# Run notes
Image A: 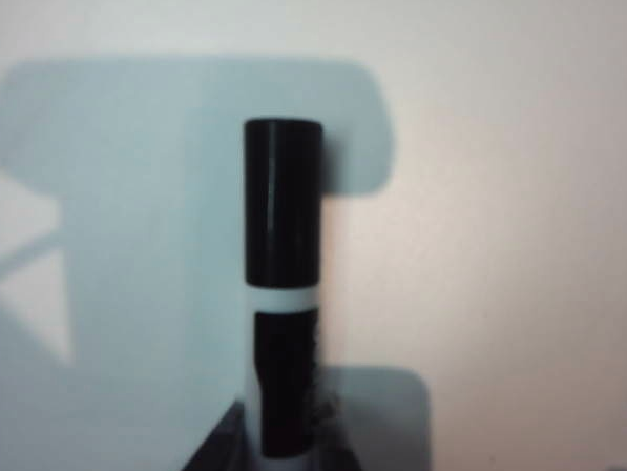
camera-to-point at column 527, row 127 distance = 8.4 cm.
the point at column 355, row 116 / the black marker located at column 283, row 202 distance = 2.3 cm.
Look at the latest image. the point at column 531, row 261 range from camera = 8.8 cm.
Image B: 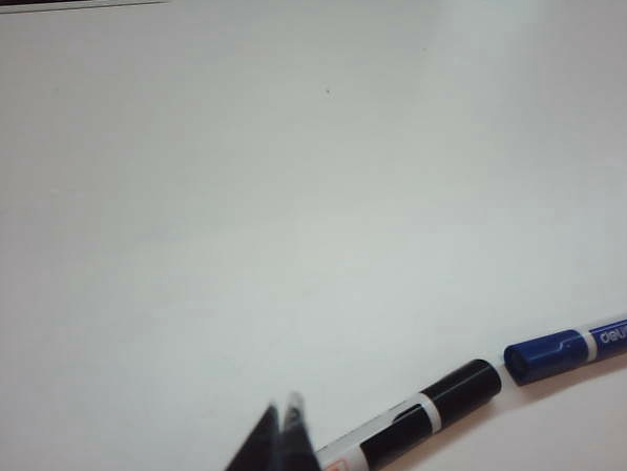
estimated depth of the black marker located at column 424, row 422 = 17.0 cm.
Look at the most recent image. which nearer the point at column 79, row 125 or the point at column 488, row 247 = The point at column 488, row 247.
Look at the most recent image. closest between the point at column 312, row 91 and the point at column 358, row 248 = The point at column 358, row 248.
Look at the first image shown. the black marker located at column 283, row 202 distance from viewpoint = 7.5 cm.
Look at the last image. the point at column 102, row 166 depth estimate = 28.7 cm.
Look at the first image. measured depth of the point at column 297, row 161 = 7.5 cm.
